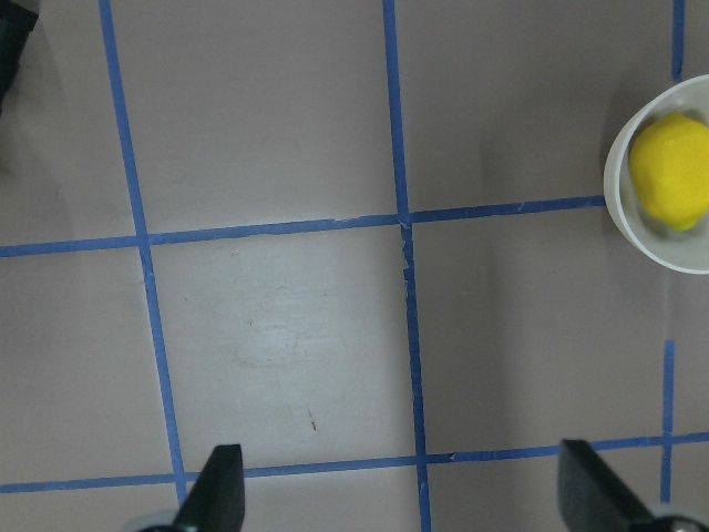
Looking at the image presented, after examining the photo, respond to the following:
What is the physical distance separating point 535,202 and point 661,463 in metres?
0.293

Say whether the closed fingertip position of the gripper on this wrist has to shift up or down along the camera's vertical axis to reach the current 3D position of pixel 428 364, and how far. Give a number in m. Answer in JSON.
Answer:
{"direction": "down", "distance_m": 0.034}

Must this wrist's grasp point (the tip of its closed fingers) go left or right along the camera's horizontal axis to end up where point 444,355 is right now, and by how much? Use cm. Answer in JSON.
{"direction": "right", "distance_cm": 7.0}

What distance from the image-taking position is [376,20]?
0.433 metres

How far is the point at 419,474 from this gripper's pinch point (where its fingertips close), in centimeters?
38.1

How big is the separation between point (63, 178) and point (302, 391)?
0.291 meters

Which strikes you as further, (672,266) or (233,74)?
(233,74)

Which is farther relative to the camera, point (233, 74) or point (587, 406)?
point (587, 406)

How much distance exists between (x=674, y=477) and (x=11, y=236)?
0.675 metres

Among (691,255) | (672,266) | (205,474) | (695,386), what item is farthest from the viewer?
(695,386)

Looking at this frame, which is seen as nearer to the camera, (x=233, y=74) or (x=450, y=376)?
(x=233, y=74)

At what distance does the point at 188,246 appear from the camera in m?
0.469

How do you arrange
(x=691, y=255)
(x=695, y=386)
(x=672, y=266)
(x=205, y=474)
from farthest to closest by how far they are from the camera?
(x=695, y=386), (x=691, y=255), (x=672, y=266), (x=205, y=474)

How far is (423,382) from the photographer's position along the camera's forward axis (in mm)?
492

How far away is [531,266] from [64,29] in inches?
17.99

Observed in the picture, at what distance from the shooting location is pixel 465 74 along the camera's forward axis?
1.446 feet

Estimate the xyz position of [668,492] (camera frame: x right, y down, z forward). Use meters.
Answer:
(0.311, 0.224, 0.511)

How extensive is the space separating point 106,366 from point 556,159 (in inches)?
18.02

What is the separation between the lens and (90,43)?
43.7 centimetres

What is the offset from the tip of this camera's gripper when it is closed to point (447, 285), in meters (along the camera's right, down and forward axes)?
(0.070, -0.042, 0.314)

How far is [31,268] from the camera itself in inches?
18.62

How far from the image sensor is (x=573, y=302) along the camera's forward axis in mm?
478

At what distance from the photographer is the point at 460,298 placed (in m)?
0.477

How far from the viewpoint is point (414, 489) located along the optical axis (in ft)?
1.677

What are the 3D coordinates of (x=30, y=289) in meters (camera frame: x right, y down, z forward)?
(-0.304, 0.020, 0.476)

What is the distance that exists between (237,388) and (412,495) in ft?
0.671

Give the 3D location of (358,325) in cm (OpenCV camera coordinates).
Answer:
(0.1, 5.4, 48.2)
